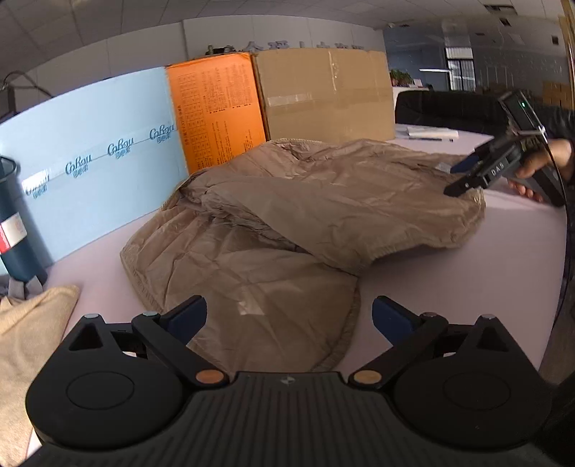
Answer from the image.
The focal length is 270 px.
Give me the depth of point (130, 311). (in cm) 21.8cm.
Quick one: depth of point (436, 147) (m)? 0.614m.
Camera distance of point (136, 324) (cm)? 8.1cm.
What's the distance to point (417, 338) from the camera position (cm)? 7.6cm.
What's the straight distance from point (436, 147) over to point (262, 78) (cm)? 47.6cm.
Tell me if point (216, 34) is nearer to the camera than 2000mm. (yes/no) No.
